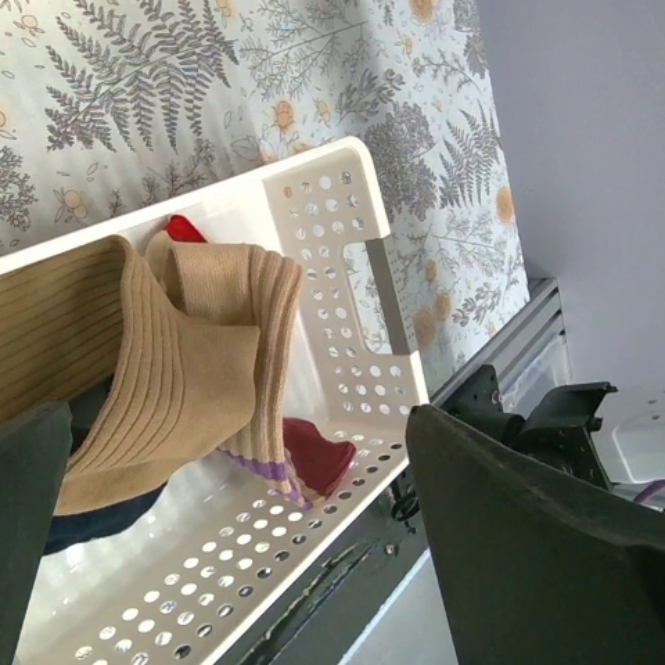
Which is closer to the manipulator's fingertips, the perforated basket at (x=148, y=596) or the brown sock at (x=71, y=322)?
brown sock
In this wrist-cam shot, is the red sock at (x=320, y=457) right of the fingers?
Yes.
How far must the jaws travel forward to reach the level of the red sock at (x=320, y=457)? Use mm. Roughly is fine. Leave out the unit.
108
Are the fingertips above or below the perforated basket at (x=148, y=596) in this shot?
Above.
